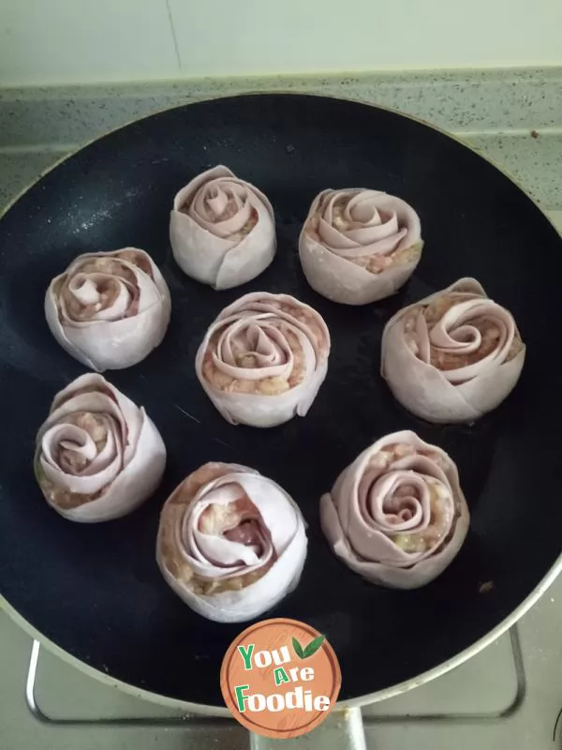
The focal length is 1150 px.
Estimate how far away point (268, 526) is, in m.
0.480
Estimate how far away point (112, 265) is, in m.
0.561
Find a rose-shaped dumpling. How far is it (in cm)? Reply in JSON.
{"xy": [229, 542], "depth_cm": 47.7}
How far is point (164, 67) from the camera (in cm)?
61.5
